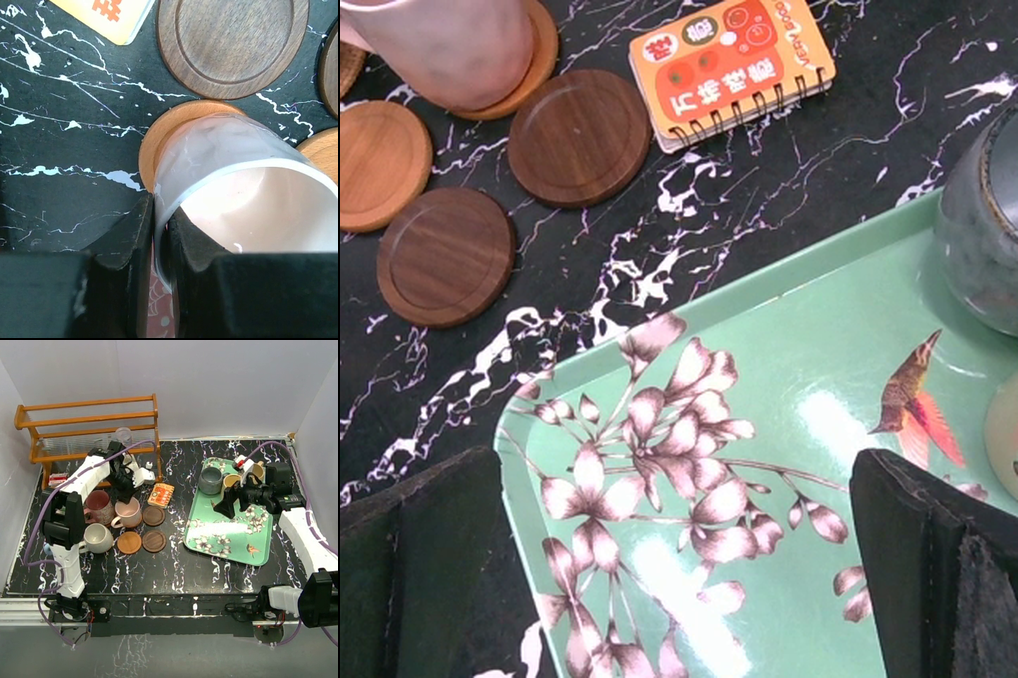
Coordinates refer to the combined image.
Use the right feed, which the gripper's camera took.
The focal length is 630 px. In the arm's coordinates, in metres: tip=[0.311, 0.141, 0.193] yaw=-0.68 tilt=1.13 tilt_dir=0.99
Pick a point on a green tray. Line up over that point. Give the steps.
Green tray: pixel (834, 366)
Going straight down, the gripper lands at: (753, 502)
Gap right in the image ≈ 0.043 m
Gap up in the image ≈ 0.067 m
Image right, in the arm's axes = (cos(yaw), sin(yaw)) = (cos(-0.68), sin(-0.68)) = (0.778, -0.629)
Image up, in the arm's axes = (-sin(yaw), cos(yaw)) = (0.629, 0.778)
Move = gap right × image right + gap up × image up = 0.043 × (0.778, -0.629) + 0.067 × (0.629, 0.778) = (0.076, 0.025) m
New position = tip + move = (0.311, 0.141) + (0.076, 0.025) = (0.387, 0.166) m
Distance to move = √(0.076² + 0.025²) = 0.080 m
Lined up before the move (within 0.02 m)? 0.080 ≥ 0.02, so no
